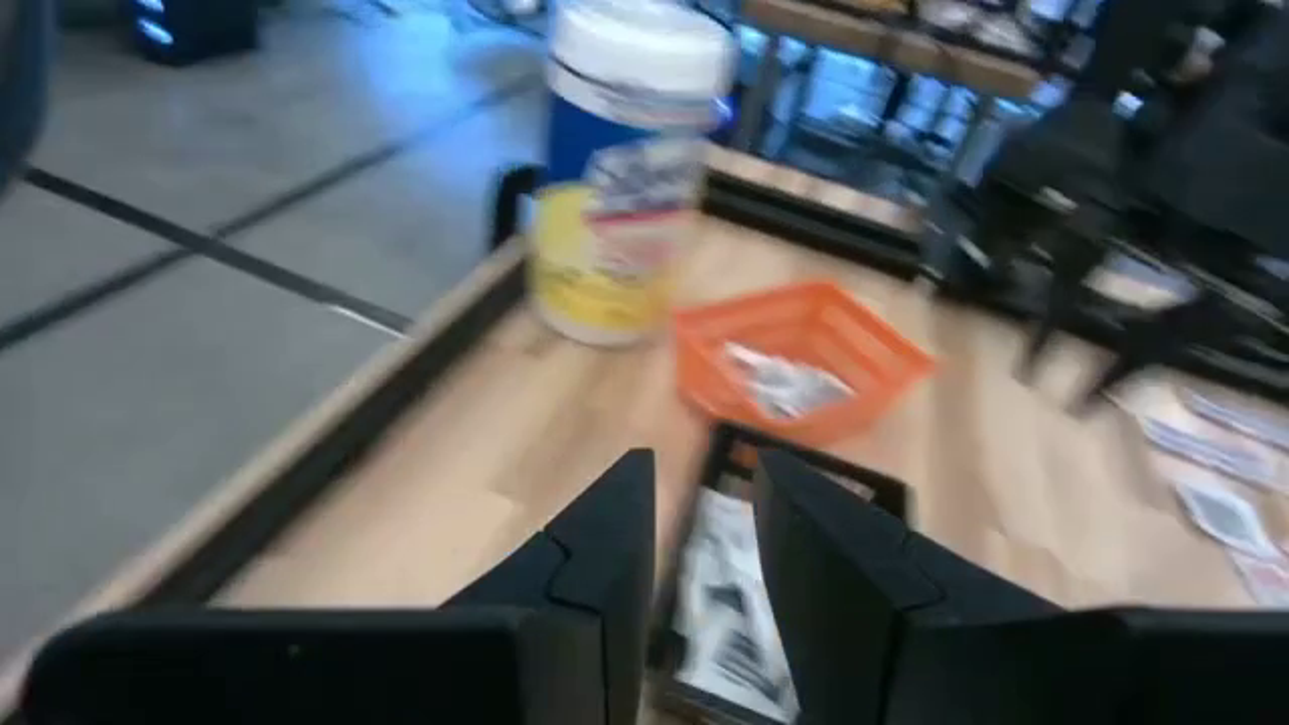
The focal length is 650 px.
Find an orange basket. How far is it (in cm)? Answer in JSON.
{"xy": [802, 323], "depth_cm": 51.5}
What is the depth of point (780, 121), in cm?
278.4
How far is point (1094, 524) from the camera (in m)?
0.434
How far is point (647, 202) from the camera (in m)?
0.414
